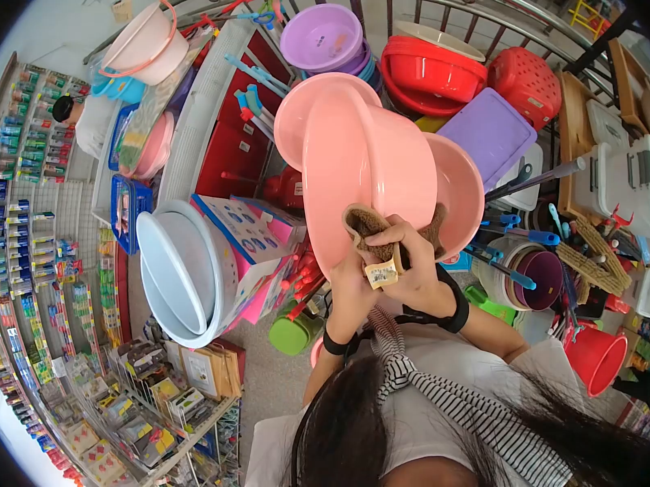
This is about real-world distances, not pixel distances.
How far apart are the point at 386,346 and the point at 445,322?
0.083m

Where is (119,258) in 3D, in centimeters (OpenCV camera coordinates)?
(-191.3, 14.9, 173.5)

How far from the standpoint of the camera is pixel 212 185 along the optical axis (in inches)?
36.57

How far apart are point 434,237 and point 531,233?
25.9 cm

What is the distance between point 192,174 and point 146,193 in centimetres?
23.7

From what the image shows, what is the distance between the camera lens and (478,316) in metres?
0.302

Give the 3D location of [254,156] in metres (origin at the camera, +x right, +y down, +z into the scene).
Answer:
(-0.377, -0.467, 1.247)

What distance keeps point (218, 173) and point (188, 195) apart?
6.12 inches

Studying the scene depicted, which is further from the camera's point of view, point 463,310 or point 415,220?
point 415,220

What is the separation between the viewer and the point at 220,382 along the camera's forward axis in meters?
1.363

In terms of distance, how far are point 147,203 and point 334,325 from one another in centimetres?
76.3

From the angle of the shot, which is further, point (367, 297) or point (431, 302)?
point (367, 297)

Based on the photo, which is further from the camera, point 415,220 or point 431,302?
point 415,220

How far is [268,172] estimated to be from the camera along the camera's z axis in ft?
4.908

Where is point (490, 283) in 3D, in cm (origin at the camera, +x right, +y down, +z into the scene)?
(68.5, 16.7, 85.6)

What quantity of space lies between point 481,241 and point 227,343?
166.9 centimetres

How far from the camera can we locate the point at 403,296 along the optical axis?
267 millimetres

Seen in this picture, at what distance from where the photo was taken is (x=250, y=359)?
1645mm

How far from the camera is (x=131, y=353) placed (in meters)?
1.208

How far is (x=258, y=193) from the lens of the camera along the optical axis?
140.5 centimetres

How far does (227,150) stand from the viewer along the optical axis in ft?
3.220
